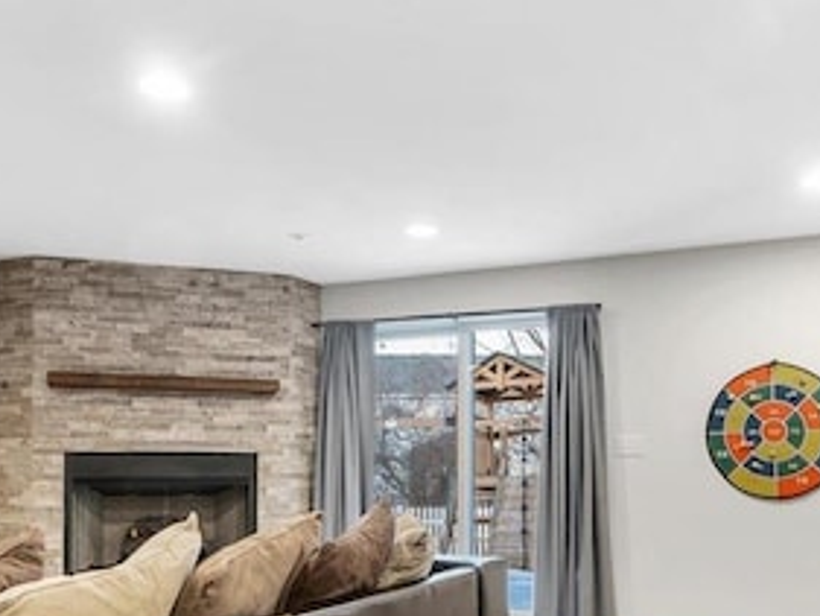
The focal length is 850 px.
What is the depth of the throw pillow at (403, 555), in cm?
284.6
